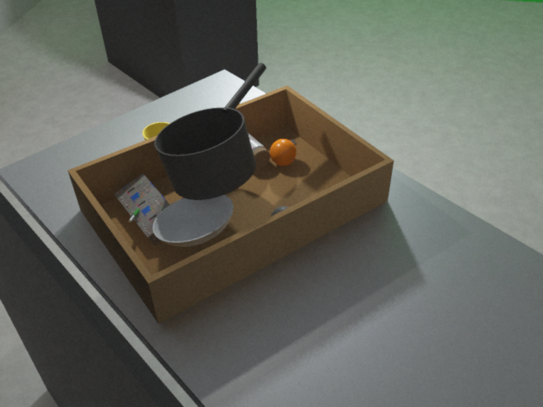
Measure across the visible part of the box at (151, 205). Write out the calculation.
True size ~ 8.0 cm
Edges: (134, 220), (163, 197)
Size in the image = sqrt((163 - 134)**2 + (220 - 197)**2) = 37 px
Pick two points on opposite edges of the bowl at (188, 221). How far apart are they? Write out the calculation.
True size ~ 16.0 cm
Edges: (153, 224), (229, 219)
Size in the image = sqrt((229 - 153)**2 + (224 - 219)**2) = 76 px
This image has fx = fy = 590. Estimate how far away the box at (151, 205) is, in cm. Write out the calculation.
Depth = focal length * true size / size in the image = 590 * 8.0 / 37 = 127.6 cm
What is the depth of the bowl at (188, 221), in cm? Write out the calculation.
Depth = focal length * true size / size in the image = 590 * 16.0 / 76 = 124.2 cm
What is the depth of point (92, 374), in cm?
91.3
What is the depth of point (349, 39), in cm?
397.6
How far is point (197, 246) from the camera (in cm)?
127.5
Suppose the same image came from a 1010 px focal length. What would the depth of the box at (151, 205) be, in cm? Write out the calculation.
Depth = focal length * true size / size in the image = 1010 * 8.0 / 37 = 218.4 cm
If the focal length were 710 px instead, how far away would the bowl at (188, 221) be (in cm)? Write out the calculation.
Depth = focal length * true size / size in the image = 710 * 16.0 / 76 = 149.5 cm
